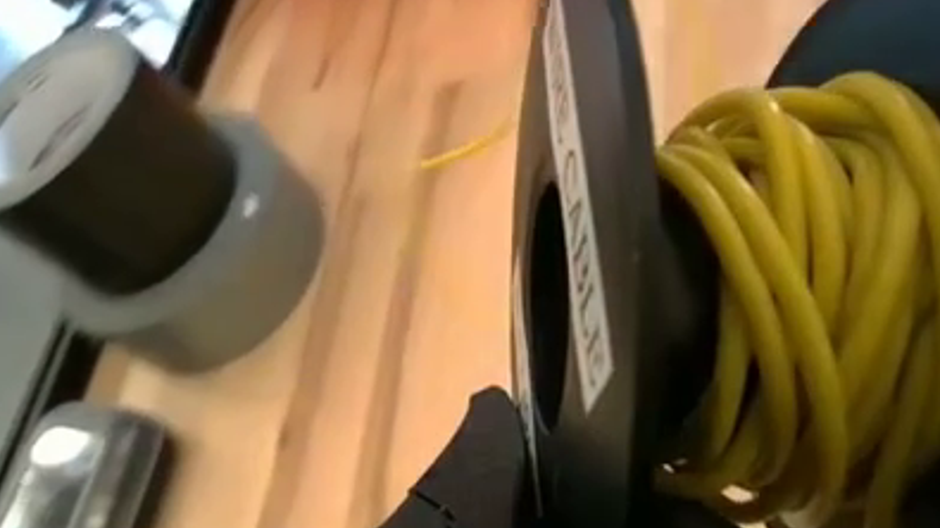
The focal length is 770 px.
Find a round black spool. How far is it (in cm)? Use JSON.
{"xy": [120, 217], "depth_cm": 33.5}
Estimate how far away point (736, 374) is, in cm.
8.7
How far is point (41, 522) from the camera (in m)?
0.343
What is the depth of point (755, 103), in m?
0.095
